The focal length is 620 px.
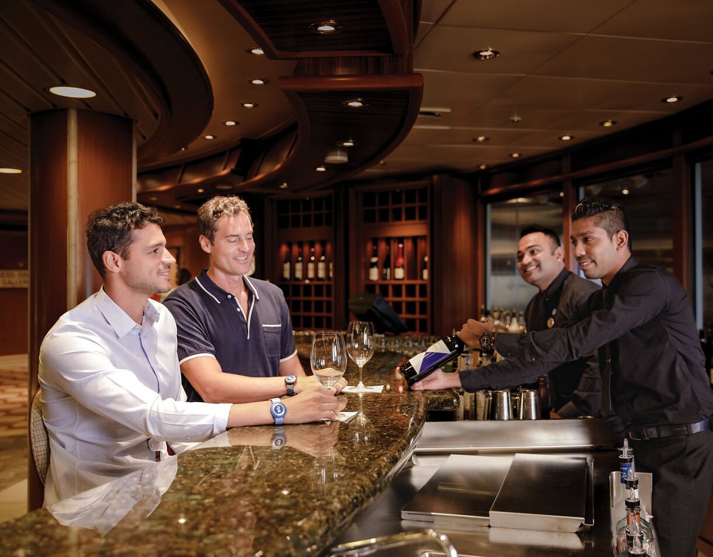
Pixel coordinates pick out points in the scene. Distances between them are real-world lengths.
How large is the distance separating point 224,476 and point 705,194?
532 centimetres

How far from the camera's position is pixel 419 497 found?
1.74 metres

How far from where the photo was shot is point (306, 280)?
9469mm

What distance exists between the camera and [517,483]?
179cm

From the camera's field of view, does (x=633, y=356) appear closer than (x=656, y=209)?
Yes

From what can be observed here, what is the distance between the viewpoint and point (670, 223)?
18.5 ft

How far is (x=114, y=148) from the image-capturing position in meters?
4.51

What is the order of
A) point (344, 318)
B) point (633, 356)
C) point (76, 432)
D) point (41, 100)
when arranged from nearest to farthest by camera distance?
point (76, 432)
point (633, 356)
point (41, 100)
point (344, 318)

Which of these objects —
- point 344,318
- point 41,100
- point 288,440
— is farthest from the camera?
point 344,318

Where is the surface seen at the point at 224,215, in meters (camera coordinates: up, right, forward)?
(0.25, -0.53, 2.47)

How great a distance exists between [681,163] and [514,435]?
425cm

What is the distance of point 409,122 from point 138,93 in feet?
5.72

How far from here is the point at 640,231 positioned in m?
5.97

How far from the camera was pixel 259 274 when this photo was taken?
9789mm

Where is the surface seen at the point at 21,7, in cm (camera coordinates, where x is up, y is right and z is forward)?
(114, -141, 261)

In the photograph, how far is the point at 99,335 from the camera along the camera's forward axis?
6.23ft

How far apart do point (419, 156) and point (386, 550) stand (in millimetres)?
6156

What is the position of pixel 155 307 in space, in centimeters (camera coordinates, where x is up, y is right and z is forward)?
(-10, -68, 209)

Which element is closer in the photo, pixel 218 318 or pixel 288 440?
pixel 288 440

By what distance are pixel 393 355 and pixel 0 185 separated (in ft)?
24.1

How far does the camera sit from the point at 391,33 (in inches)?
107

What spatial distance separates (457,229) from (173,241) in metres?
8.10

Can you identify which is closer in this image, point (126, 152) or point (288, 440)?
point (288, 440)
